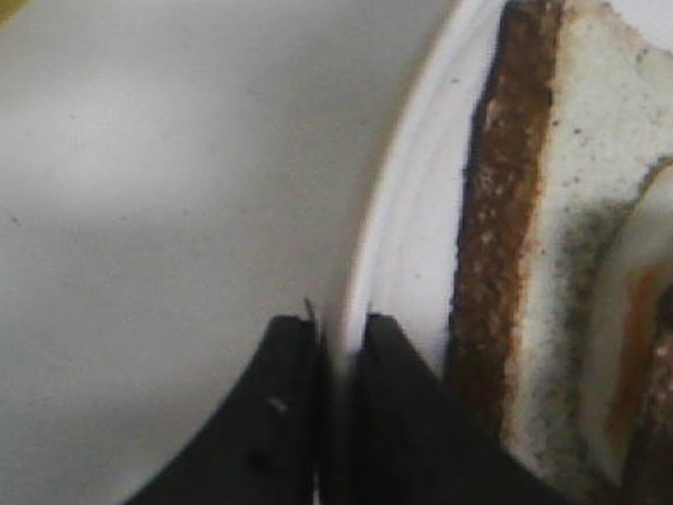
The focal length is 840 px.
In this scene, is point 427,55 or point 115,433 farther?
point 115,433

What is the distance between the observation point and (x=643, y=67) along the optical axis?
0.157 meters

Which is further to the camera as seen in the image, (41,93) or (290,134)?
(290,134)

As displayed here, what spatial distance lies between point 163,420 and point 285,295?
0.040 meters

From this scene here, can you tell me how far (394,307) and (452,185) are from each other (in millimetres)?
27

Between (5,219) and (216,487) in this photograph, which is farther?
(5,219)

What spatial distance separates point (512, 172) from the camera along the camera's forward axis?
0.155 m

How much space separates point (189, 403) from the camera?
18.3cm

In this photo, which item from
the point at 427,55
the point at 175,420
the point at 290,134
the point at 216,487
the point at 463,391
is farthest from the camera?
the point at 290,134

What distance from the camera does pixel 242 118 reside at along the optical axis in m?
0.199

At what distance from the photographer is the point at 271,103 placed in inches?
8.05

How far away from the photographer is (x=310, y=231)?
20.7 centimetres

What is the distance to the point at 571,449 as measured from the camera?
0.163 meters

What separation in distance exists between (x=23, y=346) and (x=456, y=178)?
90mm

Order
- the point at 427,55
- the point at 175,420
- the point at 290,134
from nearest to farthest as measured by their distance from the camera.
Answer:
1. the point at 427,55
2. the point at 175,420
3. the point at 290,134

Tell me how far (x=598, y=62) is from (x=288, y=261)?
8.6 cm

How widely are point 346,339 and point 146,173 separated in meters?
0.088

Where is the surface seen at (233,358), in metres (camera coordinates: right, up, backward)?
(-0.023, -0.024, -0.190)

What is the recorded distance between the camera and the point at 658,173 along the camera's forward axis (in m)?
0.162

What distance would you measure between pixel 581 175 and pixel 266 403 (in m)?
0.084

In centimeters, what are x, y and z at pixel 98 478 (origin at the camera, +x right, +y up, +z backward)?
(-4.7, -4.4, -17.0)

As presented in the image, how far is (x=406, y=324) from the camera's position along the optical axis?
0.156 m

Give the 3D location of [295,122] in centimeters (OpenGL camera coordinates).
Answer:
(-1.0, 3.3, -20.8)
